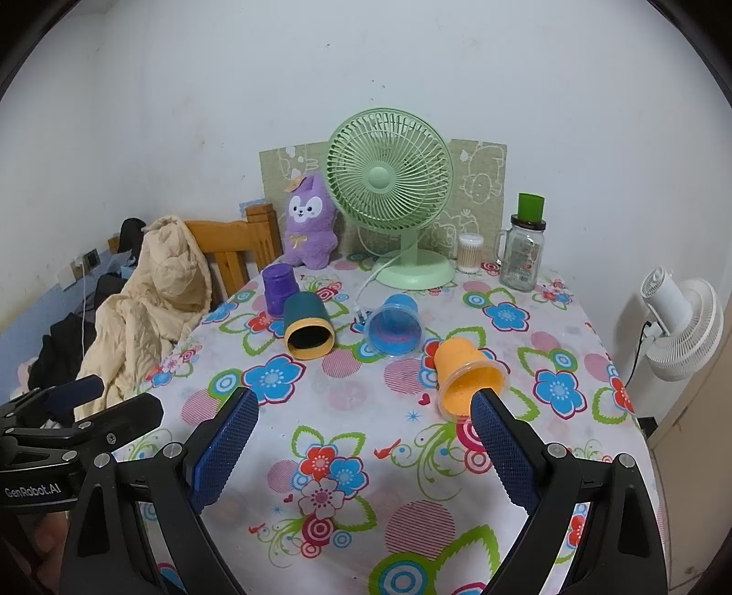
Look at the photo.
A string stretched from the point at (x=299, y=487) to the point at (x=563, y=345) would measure 40.4 cm.
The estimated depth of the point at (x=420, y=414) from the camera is 28.8 cm.
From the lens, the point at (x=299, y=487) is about 22.2 cm away.
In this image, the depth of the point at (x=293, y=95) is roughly 51.4 cm.
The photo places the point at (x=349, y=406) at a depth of 30.6 cm.
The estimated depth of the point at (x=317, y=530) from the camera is 18.6 cm.
